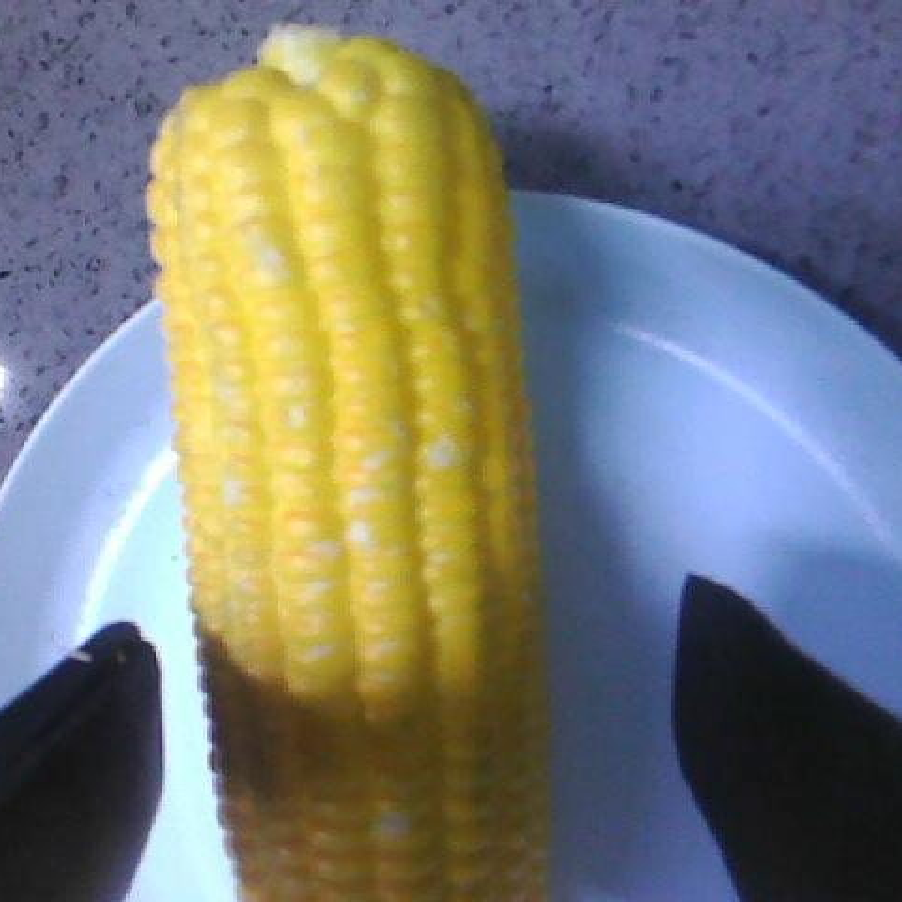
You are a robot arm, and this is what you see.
**Question:** From the wrist camera, does the corn at column 329, row 196 show up left or right of the gripper? Tell me briefly.
**Answer:** Left.

**Question:** Looking down from my wrist, is the plate at column 731, row 433 off to my left? Yes or no?
**Answer:** no

**Question:** Please report the up or down distance, in the wrist camera image, between the gripper's pointing line and the corn at column 329, row 196. Tell me briefly.
**Answer:** Roughly 5.8cm up.

**Question:** Teleop check — nudging the hand 7.5cm forward, would it still be short of the plate at column 731, row 433? Yes or no?
**Answer:** no

